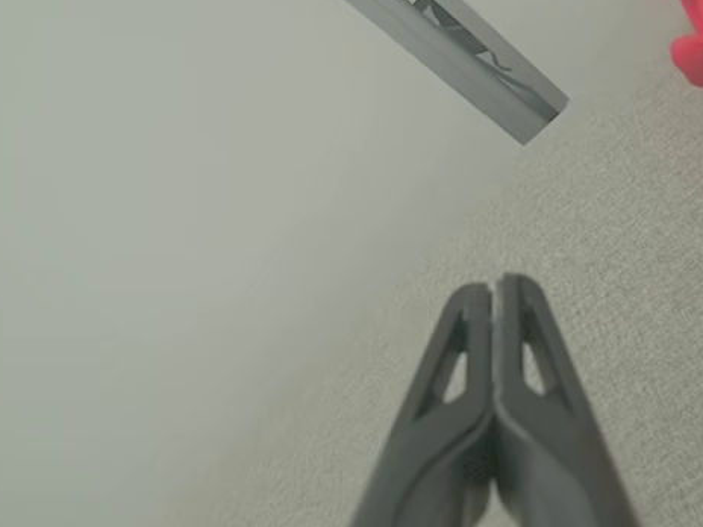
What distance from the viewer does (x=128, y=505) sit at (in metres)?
1.044

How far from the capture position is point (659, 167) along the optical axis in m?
0.320

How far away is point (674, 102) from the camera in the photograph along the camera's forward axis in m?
0.340

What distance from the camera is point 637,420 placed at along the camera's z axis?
239 mm

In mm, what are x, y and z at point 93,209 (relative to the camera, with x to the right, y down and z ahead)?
(-264, -58, 838)

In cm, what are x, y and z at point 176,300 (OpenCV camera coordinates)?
(-19.0, 3.9, 88.4)

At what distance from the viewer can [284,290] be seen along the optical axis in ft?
2.832

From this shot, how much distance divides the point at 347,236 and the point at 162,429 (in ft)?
1.172

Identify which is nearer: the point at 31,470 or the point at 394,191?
the point at 394,191

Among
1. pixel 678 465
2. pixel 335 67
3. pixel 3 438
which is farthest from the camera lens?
pixel 3 438

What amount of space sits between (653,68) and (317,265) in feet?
1.678

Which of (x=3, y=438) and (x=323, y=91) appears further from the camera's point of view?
(x=3, y=438)

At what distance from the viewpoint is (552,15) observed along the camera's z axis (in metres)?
0.672

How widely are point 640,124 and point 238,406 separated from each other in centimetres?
69.1

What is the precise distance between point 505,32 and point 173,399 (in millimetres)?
582

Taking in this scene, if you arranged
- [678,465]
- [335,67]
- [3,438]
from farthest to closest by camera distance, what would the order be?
[3,438] → [335,67] → [678,465]

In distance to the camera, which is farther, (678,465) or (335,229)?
(335,229)

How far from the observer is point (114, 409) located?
0.968m

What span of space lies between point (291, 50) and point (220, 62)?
70 mm

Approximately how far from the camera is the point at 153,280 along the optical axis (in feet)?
2.867

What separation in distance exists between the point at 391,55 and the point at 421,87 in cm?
4.2

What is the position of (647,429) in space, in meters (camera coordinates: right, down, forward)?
(0.095, 0.054, 0.233)

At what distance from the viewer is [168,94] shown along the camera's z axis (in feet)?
2.518
